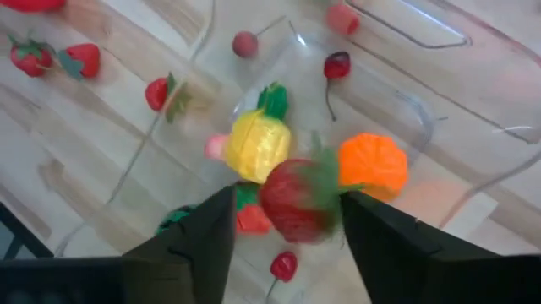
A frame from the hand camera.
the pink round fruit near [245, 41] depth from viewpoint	22.9cm.
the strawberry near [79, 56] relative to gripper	19.9cm to the left; 5.0cm up; 18.9cm forward.
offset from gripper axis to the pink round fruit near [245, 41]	3.0cm to the left; 6.1cm up.
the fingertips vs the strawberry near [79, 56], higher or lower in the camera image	Lower.
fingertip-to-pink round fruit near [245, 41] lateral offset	3.0cm to the left.
